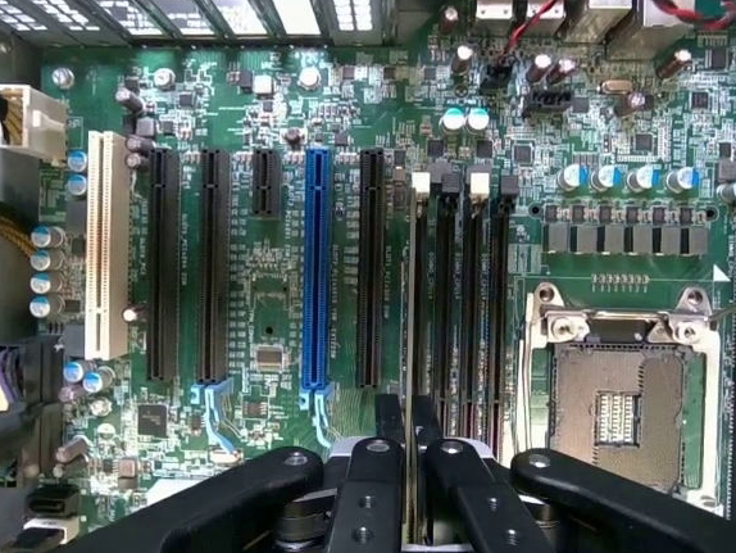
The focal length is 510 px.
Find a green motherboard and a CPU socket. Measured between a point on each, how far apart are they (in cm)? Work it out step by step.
Green motherboard: at (264, 314), depth ~ 20.1 cm
CPU socket: at (623, 397), depth ~ 19.3 cm
Gap in the image plane ~ 14.3 cm
Depth gap = 20.1 - 19.3 = 0.8 cm
Straight-line distance = sqrt(gap in the image plane**2 + depth gap**2) = sqrt(14.3**2 + 0.8**2) = 14.3 cm
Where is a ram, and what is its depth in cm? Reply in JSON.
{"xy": [410, 339], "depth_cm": 19.3}
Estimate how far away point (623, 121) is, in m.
0.19
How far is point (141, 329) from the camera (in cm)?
20.2
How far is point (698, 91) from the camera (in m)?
0.19
